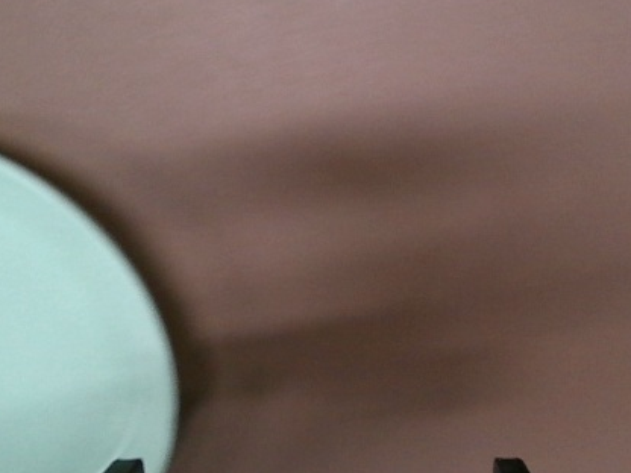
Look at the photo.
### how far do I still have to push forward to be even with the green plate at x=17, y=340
7.6 centimeters

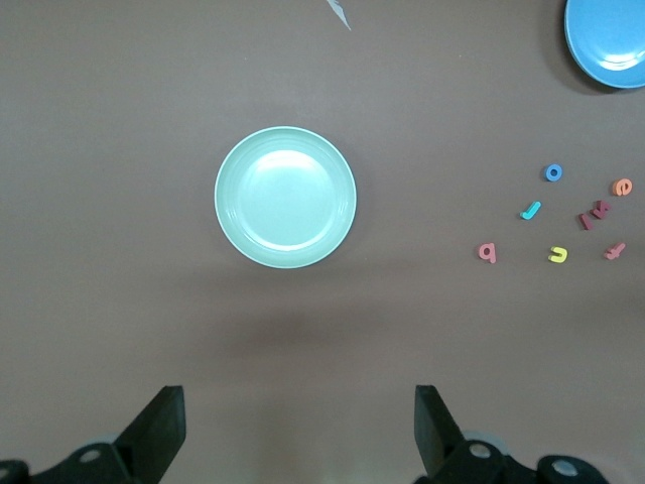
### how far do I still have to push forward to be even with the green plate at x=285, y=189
41.1 centimeters

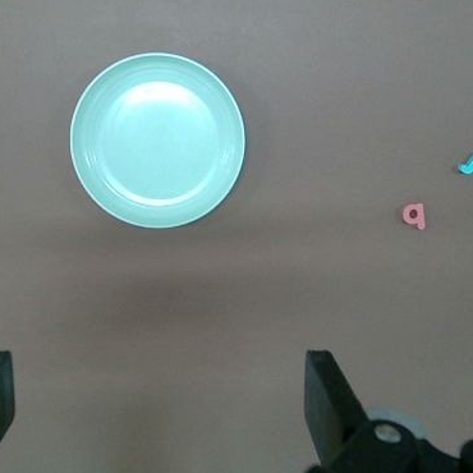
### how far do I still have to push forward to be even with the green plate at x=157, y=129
42.4 centimeters

